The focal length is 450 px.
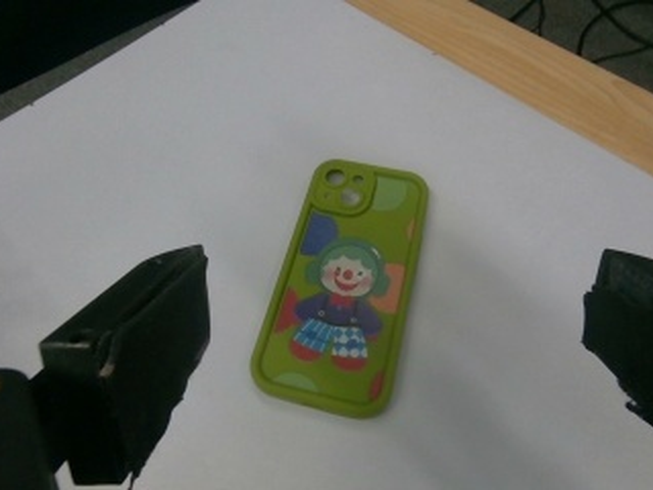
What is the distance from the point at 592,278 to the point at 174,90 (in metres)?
0.324

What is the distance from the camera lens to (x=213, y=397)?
24.1cm

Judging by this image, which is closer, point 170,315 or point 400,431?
point 170,315

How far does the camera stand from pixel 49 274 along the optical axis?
28.5cm

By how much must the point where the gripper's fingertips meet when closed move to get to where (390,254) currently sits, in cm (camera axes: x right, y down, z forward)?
(2.3, -0.1, 14.6)

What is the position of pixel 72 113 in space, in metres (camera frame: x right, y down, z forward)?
(-0.192, -0.100, 0.347)

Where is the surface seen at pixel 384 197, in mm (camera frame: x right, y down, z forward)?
(37, -30, 277)

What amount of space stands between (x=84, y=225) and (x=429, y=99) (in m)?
0.255

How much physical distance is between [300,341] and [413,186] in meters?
0.119

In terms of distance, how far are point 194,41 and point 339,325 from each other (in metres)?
0.278

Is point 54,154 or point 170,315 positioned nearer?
point 170,315

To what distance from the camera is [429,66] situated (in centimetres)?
34.1

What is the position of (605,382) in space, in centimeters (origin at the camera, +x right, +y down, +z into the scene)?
(14.7, 7.3, 22.3)

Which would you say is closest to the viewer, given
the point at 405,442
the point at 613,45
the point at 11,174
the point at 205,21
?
the point at 405,442

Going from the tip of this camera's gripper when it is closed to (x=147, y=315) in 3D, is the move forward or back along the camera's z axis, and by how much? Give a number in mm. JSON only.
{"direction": "back", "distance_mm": 45}

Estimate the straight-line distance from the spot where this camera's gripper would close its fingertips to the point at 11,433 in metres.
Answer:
0.080

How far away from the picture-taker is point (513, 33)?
1.248 ft

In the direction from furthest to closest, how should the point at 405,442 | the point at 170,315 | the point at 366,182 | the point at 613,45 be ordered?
the point at 613,45 → the point at 366,182 → the point at 405,442 → the point at 170,315

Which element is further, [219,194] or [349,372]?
[219,194]

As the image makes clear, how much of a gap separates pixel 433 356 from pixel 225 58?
28.3 cm

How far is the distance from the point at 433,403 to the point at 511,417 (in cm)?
4.0

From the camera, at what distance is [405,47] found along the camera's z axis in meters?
0.353

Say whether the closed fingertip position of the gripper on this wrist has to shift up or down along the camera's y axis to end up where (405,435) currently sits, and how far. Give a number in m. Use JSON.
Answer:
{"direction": "down", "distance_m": 0.090}

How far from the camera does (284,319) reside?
0.806ft

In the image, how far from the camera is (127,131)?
33.4 cm

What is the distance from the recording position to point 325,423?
229 mm

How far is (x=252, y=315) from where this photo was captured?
0.260m
